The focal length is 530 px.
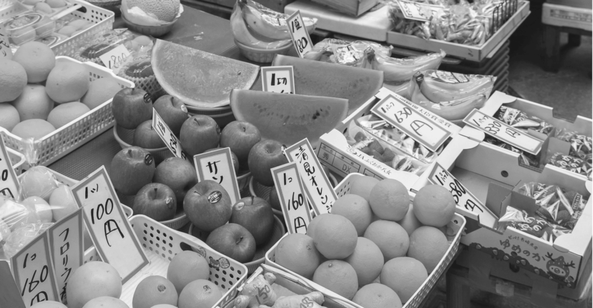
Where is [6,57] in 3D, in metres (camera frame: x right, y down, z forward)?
(-1.06, -0.35, 1.92)

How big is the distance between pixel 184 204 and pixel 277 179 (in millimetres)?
274

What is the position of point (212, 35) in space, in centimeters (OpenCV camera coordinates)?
(-44, -62, 275)

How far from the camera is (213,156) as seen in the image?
1.54 m

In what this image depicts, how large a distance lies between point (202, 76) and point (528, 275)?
1478 millimetres

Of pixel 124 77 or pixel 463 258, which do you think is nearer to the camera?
pixel 463 258

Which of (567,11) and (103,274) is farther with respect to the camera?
(567,11)

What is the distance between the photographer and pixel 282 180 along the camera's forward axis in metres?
1.44

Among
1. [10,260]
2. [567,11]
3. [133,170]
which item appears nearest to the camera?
[10,260]

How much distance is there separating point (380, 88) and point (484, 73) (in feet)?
3.14

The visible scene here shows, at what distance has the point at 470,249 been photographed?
1636mm

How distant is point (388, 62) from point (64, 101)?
4.45 ft

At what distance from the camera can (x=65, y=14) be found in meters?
2.48

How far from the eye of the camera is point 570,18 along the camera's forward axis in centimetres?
411

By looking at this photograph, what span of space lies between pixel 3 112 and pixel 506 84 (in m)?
2.67

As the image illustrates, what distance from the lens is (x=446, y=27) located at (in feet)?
9.29

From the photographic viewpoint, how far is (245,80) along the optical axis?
2270 millimetres

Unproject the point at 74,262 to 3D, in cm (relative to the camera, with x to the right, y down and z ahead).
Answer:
(-52, 26, 124)

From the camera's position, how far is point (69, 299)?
1.19 meters

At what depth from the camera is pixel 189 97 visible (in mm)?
2141

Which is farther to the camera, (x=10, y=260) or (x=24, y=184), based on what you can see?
(x=24, y=184)

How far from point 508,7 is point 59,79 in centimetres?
248

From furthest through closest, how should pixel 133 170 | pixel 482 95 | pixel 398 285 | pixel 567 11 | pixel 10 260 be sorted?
pixel 567 11 → pixel 482 95 → pixel 133 170 → pixel 398 285 → pixel 10 260
